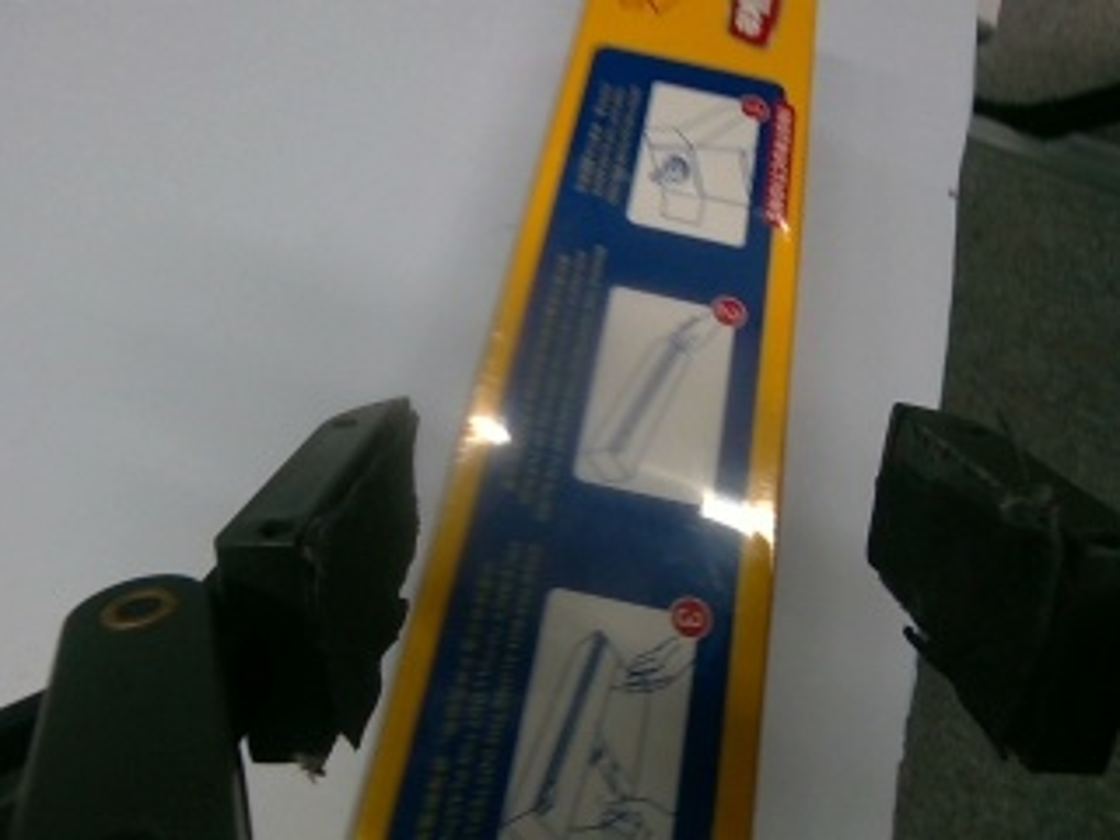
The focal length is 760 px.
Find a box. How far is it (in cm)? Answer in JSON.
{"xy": [572, 719], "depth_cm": 11.3}
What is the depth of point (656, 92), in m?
0.167
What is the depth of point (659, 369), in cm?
13.9
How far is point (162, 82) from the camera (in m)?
0.212
